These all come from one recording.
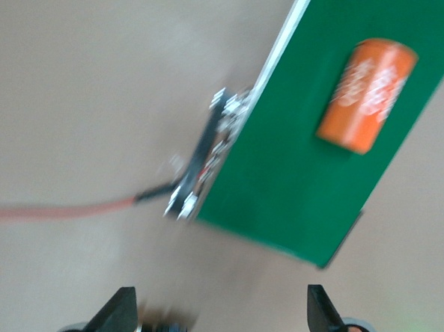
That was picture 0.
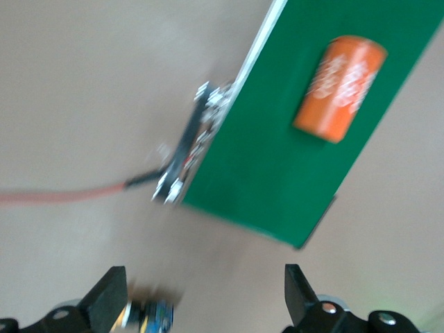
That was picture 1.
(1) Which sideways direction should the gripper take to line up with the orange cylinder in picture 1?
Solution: Right
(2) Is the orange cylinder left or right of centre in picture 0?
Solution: Right
